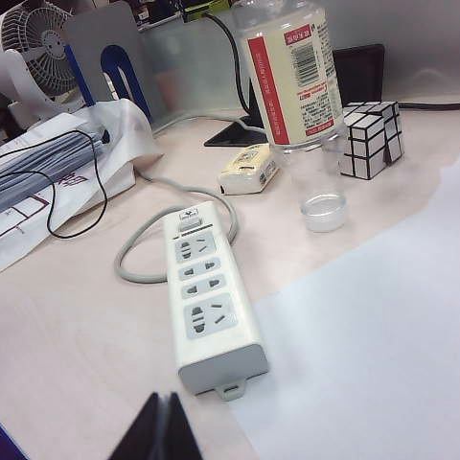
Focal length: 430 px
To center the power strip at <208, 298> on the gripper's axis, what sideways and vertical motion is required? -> right 0.8 centimetres, down 12.1 centimetres
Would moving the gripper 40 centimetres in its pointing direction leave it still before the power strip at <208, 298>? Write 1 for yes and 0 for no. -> 0
